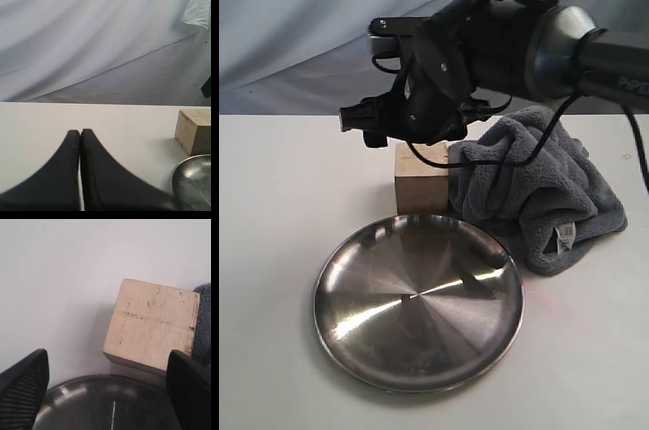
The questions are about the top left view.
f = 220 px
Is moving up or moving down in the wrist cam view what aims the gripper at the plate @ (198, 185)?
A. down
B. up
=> A
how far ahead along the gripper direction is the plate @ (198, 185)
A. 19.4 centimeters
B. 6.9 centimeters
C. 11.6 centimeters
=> A
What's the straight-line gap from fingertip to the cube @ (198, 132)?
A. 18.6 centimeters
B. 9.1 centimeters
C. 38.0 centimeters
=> C
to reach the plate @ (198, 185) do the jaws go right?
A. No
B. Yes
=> B
